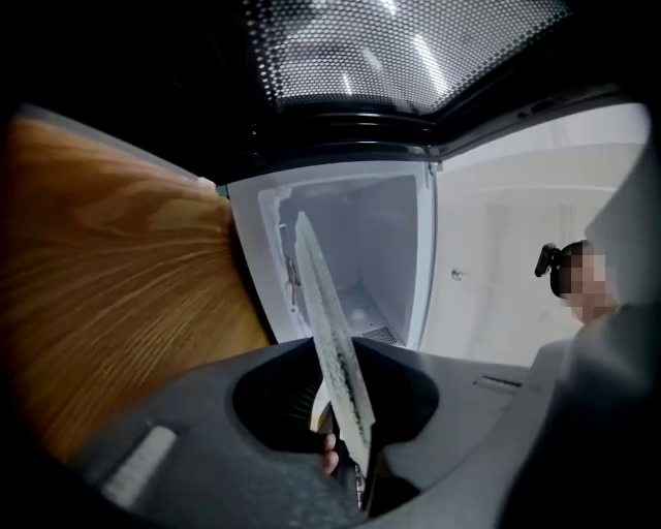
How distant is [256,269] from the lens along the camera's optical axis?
14.6cm

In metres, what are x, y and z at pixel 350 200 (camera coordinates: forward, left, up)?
(0.366, -0.050, 0.151)

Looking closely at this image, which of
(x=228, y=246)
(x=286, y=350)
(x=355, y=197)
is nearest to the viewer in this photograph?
(x=286, y=350)

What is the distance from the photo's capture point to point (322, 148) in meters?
0.102

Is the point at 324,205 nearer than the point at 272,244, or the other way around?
the point at 272,244

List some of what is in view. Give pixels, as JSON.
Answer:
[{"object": "round clear glass turntable plate", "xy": [328, 331]}]

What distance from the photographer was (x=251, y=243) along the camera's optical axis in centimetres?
13.8

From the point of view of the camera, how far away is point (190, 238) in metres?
0.091

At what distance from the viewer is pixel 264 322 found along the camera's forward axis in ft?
0.642

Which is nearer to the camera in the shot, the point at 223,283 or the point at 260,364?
the point at 260,364

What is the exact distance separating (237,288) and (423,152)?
22.8cm

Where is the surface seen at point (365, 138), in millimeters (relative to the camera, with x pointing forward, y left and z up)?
(98, -26, 93)

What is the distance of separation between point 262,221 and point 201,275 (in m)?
0.069

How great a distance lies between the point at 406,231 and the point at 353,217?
0.200m

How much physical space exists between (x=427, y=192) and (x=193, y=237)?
227 millimetres

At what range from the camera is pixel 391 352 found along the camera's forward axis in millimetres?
68

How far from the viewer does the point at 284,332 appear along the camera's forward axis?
0.176 meters

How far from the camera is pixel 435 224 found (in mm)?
166
